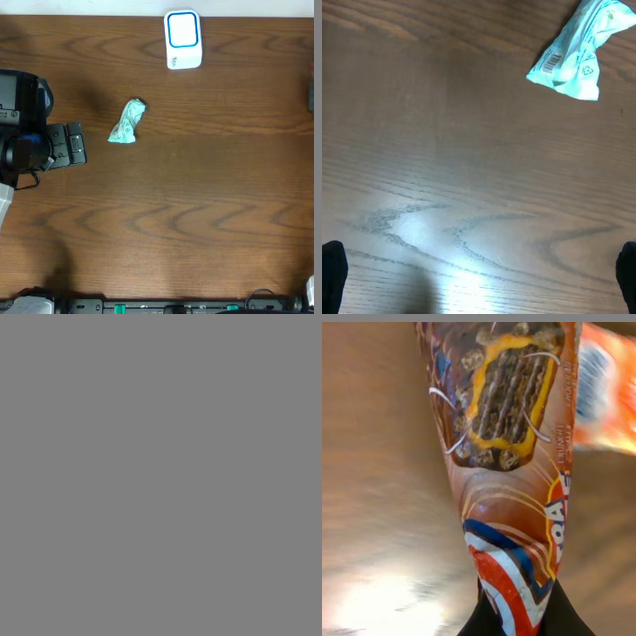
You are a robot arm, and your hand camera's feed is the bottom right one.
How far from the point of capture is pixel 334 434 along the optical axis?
14.6 centimetres

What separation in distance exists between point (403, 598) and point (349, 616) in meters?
0.03

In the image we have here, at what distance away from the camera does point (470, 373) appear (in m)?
0.07

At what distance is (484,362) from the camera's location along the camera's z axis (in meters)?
0.07

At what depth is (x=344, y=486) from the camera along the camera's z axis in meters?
0.15

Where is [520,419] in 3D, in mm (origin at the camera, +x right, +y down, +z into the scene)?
(10, -14, 67)

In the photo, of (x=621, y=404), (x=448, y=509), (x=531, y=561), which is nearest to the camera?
(x=531, y=561)

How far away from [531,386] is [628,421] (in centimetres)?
7.7

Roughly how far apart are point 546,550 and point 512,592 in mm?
12

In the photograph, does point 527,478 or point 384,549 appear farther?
point 384,549

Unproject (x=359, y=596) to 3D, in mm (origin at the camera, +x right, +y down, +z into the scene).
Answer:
(-58, 58, 152)

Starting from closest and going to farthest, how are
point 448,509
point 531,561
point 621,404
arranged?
point 531,561
point 621,404
point 448,509

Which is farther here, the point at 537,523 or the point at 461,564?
the point at 461,564

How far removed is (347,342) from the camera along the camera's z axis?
0.14 meters

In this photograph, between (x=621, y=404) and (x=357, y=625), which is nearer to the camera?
(x=621, y=404)

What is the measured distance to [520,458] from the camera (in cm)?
6.7

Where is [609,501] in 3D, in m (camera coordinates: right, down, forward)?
(0.073, 0.013, 0.155)

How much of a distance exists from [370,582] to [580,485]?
119 mm

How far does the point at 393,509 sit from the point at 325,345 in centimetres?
8.2

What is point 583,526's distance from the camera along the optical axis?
15.5cm

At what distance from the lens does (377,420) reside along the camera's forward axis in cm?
14.6

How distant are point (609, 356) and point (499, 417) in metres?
0.08

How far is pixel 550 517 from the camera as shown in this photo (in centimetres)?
6.7
